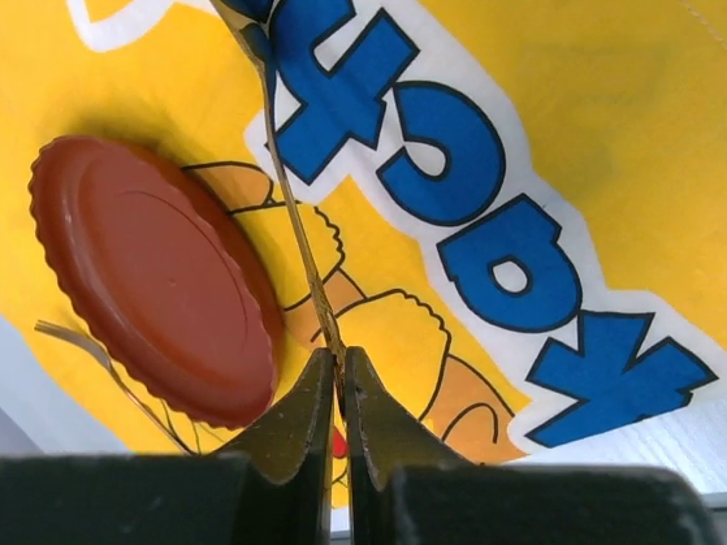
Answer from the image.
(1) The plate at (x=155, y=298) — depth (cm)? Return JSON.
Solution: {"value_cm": 29.4}
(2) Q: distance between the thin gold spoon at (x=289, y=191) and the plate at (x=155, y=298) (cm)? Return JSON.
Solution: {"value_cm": 14.5}
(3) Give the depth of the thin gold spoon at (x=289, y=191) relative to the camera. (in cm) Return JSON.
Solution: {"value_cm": 19.3}
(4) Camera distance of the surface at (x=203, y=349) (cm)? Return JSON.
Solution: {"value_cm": 29.4}
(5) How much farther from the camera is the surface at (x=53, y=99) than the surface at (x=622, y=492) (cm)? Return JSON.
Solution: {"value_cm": 21.5}
